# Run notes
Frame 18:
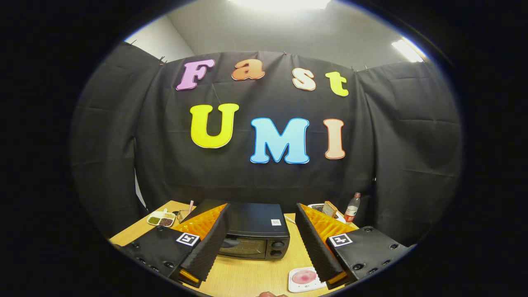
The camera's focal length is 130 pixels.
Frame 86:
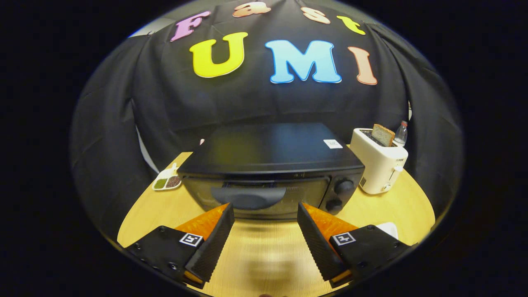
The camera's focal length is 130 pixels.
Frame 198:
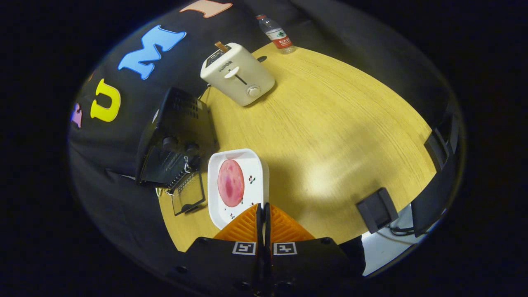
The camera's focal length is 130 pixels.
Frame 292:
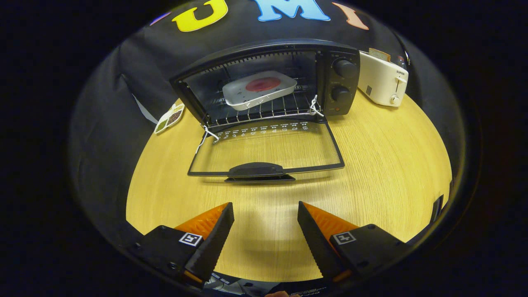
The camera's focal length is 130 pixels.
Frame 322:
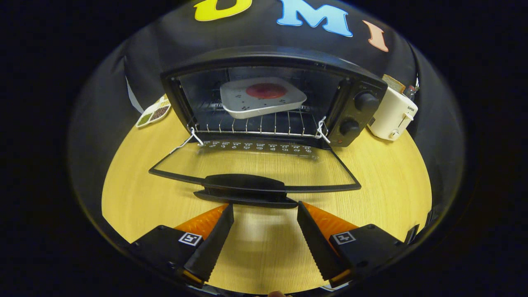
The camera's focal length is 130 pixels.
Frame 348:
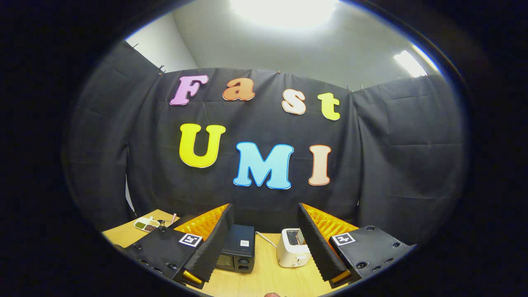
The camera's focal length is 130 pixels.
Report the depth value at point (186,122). 28.0 in
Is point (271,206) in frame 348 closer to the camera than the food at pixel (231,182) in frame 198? No
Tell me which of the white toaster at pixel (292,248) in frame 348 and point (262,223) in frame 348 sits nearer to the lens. The white toaster at pixel (292,248) in frame 348
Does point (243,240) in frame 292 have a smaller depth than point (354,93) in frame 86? Yes
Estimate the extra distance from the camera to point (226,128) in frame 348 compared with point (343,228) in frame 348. 26.2 in
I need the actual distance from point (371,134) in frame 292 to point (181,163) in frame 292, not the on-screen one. 17.4 in
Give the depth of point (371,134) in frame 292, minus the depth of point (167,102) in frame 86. -12.3 in
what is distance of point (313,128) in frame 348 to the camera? 31.9 in
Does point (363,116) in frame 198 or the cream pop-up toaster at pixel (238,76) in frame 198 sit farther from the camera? The cream pop-up toaster at pixel (238,76) in frame 198
